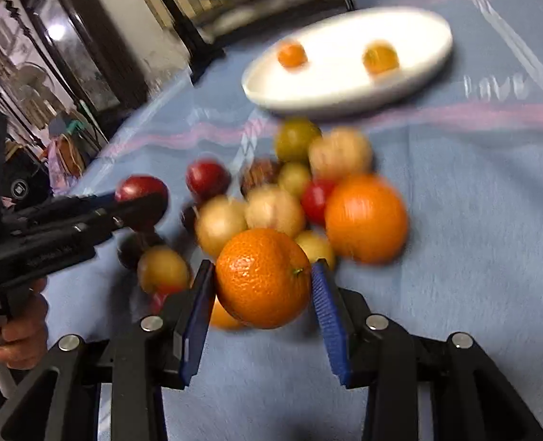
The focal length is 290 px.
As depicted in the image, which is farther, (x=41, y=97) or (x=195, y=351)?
(x=41, y=97)

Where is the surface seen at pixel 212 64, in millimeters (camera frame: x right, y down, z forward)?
(-132, -346, 576)

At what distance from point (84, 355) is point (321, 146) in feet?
0.62

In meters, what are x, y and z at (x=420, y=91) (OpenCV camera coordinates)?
(0.139, -0.116, 0.226)

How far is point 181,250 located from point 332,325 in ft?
0.60

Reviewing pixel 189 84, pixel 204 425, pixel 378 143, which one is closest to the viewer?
pixel 204 425

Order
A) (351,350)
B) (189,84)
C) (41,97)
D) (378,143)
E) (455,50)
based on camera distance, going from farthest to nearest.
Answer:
(41,97) > (189,84) > (455,50) > (378,143) > (351,350)

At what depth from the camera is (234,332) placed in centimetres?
17.1

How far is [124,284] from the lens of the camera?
241 millimetres

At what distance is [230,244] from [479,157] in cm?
16.8

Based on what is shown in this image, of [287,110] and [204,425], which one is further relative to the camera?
[287,110]

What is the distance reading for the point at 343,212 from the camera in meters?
0.15

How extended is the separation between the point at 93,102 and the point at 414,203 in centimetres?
202.0

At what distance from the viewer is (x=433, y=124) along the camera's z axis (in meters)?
0.20

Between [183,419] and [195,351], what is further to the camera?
[183,419]

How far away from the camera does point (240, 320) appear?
115 millimetres

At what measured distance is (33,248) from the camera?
10.8cm

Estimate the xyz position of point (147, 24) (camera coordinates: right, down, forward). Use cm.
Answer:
(-67.3, -103.7, 120.9)

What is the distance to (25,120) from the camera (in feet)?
7.53

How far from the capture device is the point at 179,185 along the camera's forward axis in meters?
0.30

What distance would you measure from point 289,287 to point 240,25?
573 mm

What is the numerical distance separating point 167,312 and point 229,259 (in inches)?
1.39

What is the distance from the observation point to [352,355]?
0.237 ft
